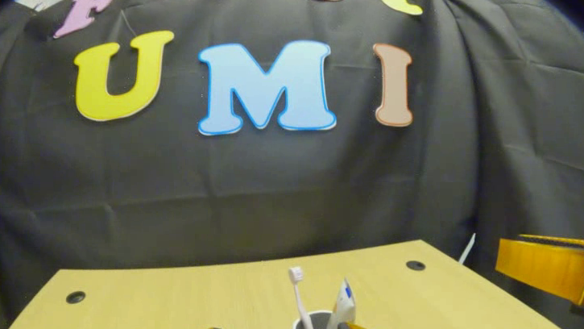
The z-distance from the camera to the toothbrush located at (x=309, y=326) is 0.259 m.
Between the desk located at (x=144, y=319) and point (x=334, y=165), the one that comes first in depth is the desk located at (x=144, y=319).
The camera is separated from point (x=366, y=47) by 0.738 m.
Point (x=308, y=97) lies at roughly 0.730 m from the camera.
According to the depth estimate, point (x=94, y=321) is 0.318 m from the camera.
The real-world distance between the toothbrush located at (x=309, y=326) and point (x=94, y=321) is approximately 0.459 m.
